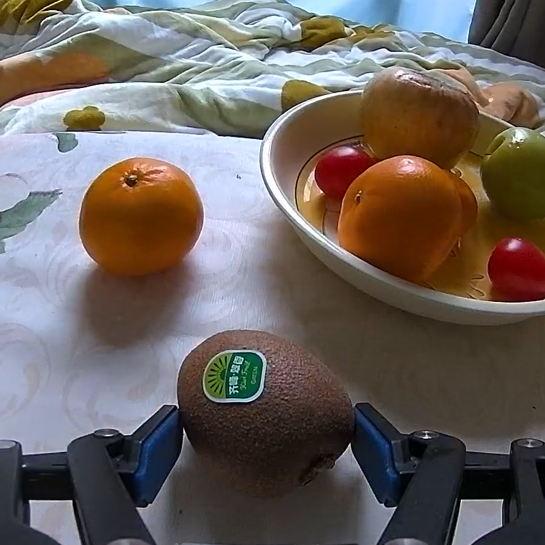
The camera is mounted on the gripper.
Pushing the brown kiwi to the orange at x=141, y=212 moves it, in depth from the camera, farther
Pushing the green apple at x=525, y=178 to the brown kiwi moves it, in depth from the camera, closer
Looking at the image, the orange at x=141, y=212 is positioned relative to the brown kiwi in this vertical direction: up.
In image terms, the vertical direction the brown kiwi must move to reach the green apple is up.
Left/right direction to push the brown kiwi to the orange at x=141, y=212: left.
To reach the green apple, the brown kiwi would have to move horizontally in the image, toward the right.
